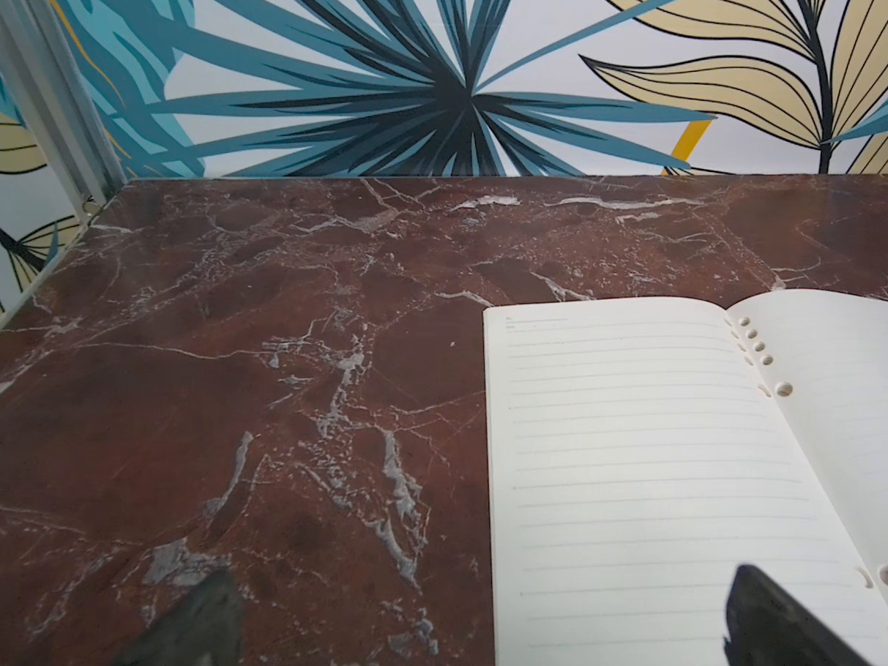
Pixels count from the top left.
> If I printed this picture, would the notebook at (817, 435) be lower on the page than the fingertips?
No.
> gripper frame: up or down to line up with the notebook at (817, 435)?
It's down.
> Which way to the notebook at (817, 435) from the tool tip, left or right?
Right, that's it.
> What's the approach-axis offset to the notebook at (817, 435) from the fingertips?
0.125 m or so.
